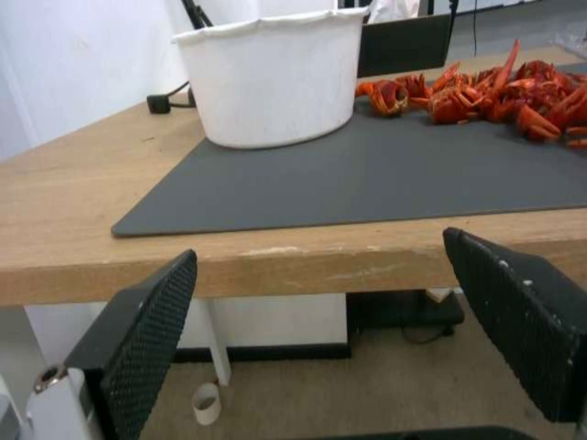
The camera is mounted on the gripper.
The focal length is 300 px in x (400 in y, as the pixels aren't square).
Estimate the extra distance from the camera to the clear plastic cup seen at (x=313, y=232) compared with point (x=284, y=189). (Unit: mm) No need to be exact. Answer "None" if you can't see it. None
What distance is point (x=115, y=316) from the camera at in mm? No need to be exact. 82 millimeters
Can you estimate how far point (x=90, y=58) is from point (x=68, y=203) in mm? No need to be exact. 683 millimeters
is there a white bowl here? yes
